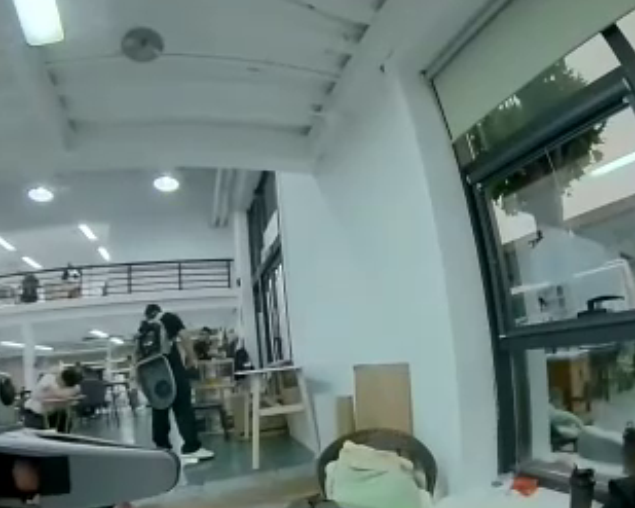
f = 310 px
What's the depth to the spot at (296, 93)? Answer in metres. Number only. 2.285
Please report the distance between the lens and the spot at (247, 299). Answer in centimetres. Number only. 606.1
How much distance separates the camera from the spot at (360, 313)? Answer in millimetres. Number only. 1992
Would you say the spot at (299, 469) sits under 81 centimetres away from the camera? no
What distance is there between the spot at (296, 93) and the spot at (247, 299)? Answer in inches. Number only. 176.1
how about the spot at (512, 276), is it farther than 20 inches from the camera yes
